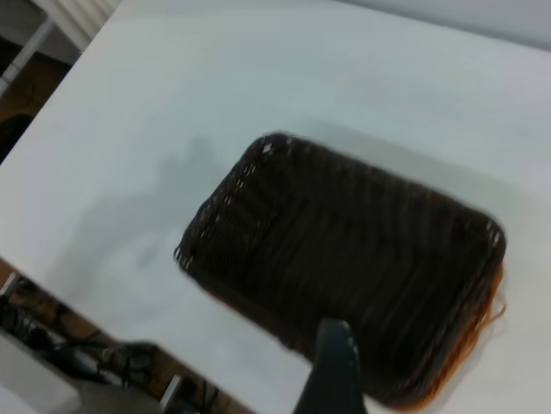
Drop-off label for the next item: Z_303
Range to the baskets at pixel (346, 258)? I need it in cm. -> approximately 64.0 cm
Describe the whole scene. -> An empty, dark rectangular woven basket sits on a white table, with something orange and stringy showing beneath its edge. A dark gripper finger reaches in from the bottom of the photo. Cables and other clutter are visible beyond the table's edge at the lower left.
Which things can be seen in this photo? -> A dark woven basket, some orange material under its edge, a white table, a dark gripper finger and some cables below the table.
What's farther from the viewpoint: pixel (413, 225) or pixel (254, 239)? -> pixel (254, 239)
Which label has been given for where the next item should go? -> The next item should go to Z_303.
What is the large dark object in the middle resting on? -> A white tabletop
